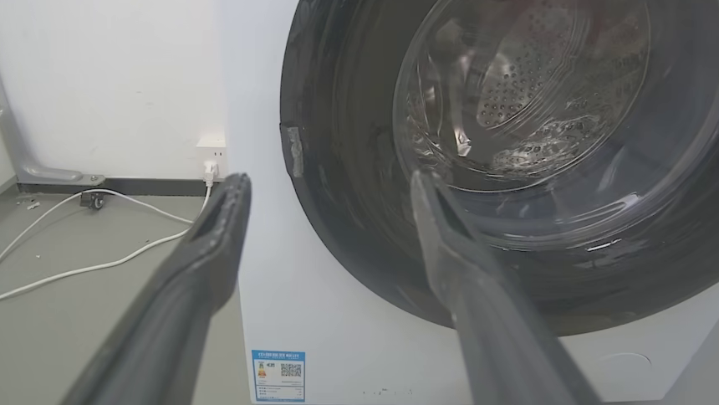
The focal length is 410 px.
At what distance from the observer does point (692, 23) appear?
13.63 inches

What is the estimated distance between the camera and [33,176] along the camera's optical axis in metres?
1.060

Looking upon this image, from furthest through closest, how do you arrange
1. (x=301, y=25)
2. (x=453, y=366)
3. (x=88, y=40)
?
(x=88, y=40)
(x=453, y=366)
(x=301, y=25)

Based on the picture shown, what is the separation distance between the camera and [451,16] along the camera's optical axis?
0.344 metres

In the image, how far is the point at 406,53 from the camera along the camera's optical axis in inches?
13.24

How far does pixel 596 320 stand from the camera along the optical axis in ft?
1.526

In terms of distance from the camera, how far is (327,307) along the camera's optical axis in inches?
20.32

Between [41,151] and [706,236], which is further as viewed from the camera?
[41,151]

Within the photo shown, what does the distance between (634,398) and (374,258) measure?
1.699ft

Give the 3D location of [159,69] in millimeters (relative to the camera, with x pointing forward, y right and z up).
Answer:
(926, -477, 315)

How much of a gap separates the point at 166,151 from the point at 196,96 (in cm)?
19.1

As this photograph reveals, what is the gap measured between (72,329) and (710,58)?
102.4 cm

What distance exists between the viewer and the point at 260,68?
13.28 inches

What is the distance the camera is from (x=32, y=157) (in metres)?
1.050

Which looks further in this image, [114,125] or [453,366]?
[114,125]

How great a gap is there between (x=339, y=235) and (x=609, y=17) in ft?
1.060

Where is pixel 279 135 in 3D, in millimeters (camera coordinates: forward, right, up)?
(376, -75, 62)

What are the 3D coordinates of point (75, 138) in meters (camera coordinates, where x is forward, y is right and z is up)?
(1.020, -0.744, 0.165)

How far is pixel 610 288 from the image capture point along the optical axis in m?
0.451

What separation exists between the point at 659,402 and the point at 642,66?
538 mm

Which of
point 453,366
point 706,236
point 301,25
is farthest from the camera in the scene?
point 453,366

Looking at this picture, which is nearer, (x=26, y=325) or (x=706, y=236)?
(x=706, y=236)

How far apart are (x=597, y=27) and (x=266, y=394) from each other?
2.040 feet
